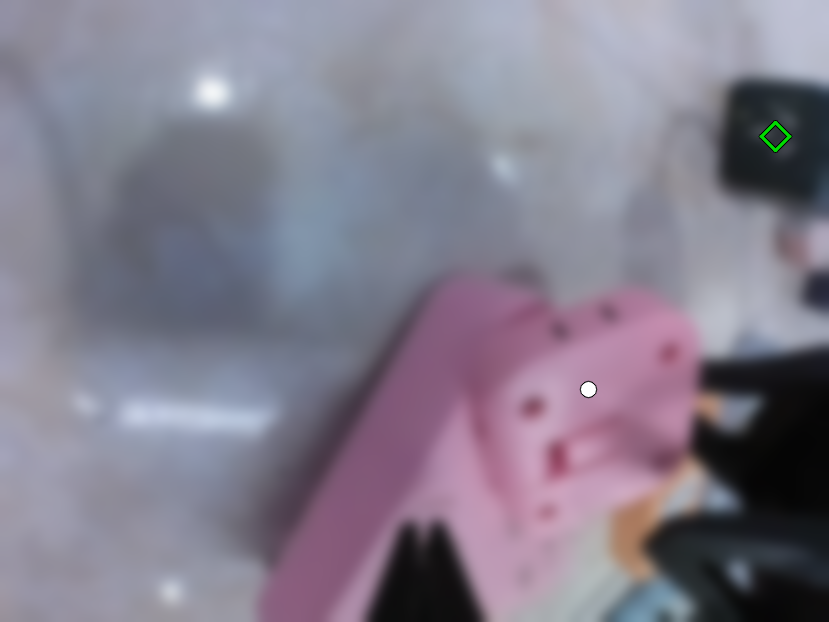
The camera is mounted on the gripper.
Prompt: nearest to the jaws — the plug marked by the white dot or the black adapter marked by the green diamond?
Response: Closest is the plug.

